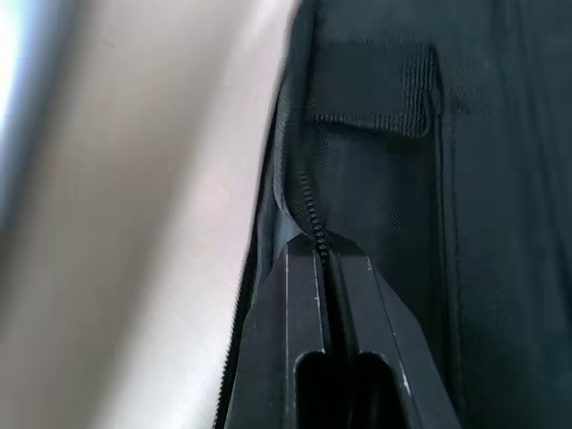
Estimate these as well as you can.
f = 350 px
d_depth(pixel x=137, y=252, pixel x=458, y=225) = 27 millimetres.
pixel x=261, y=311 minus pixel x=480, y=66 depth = -56 millimetres.
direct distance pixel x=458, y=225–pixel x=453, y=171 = 18 millimetres.
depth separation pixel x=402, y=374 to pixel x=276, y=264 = 21 millimetres.
